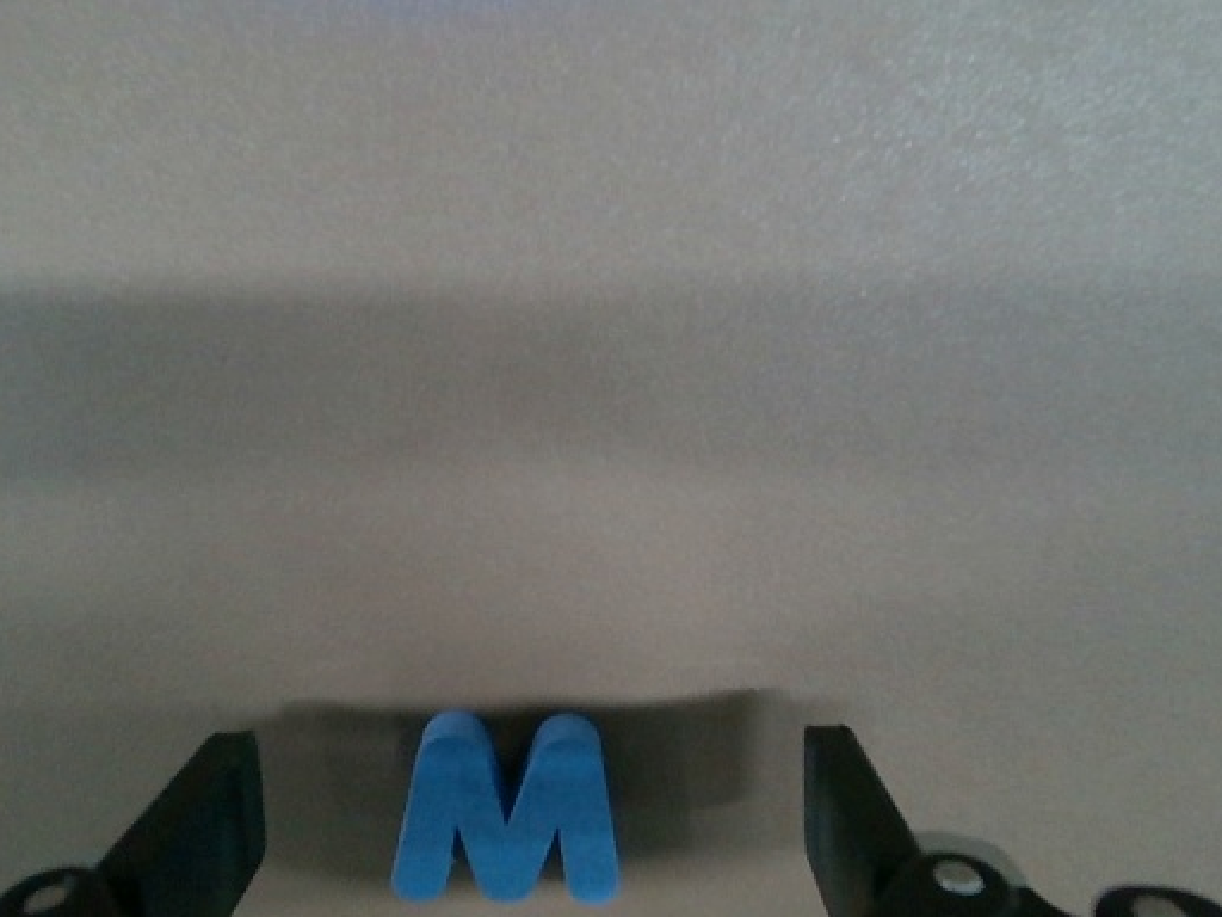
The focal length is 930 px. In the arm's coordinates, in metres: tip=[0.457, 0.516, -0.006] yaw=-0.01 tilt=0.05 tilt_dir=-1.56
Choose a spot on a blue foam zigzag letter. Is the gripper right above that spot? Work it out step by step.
Blue foam zigzag letter: pixel (459, 796)
Where the gripper would land: (534, 741)
Error right in the image ~ -0.012 m
Error up in the image ~ -0.002 m
Image right, in the arm's axes = (cos(yaw), sin(yaw)) = (cos(-0.01), sin(-0.01)) = (1.000, -0.010)
Image up, in the arm's axes = (-sin(yaw), cos(yaw)) = (0.010, 1.000)
Move = error right * image right + error up * image up = -0.012 * (1.000, -0.010) + (-0.002) * (0.010, 1.000) = (-0.012, -0.002) m
Goal = tip + move = (0.457, 0.516) + (-0.012, -0.002) = (0.445, 0.514) m
Length of the move = sqrt((-0.012)**2 + (-0.002)**2) = 0.012 m
Lined up (within 0.02 m)? 0.012 < 0.02, so yes
